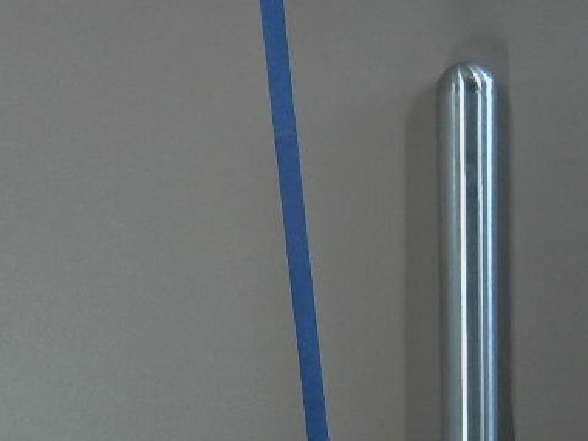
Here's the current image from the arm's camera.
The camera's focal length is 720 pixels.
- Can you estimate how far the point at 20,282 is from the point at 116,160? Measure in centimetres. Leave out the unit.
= 6.8
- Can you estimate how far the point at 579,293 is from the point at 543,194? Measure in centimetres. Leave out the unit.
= 5.0
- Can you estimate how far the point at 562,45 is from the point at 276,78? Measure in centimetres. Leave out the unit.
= 12.5
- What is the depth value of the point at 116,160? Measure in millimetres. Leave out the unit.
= 306
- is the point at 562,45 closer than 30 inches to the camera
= yes
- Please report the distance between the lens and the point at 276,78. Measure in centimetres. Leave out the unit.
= 30.4
